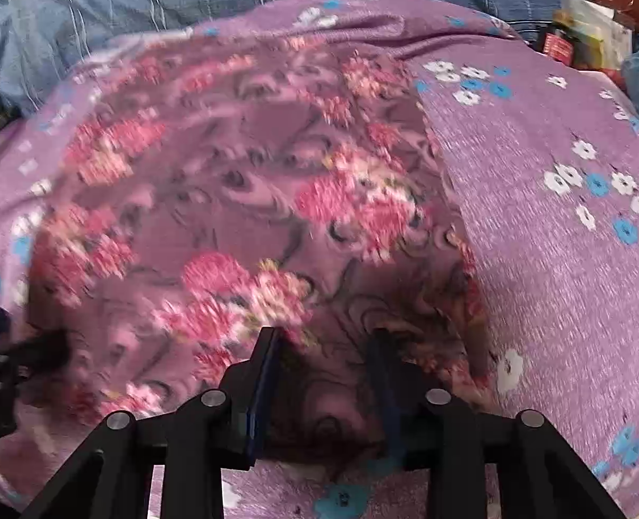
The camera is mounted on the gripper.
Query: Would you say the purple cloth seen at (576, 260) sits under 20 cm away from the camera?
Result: Yes
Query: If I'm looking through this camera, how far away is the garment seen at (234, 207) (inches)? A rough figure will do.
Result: 5 in
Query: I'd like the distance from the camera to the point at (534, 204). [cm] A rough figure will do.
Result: 16 cm
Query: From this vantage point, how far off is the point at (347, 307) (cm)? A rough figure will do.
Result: 11 cm
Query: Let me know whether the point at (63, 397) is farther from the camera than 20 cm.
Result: No
